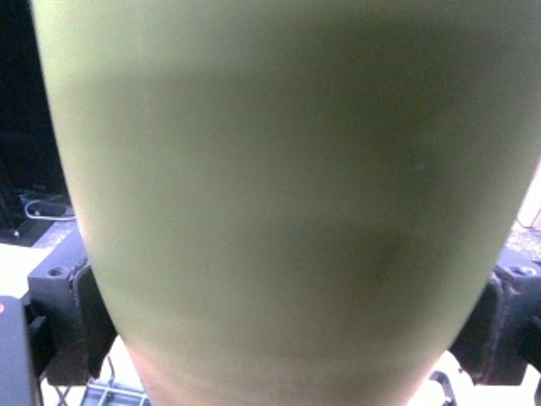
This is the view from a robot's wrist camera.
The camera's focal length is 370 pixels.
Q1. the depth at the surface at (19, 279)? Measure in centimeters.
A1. 40.0

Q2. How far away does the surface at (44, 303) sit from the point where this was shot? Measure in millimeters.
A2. 66

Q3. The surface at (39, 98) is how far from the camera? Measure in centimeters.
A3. 119.3

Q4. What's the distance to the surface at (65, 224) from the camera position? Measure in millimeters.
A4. 1460

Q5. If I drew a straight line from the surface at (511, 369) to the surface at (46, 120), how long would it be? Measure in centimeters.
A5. 148.1

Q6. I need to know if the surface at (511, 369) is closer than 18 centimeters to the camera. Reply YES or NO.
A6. YES.

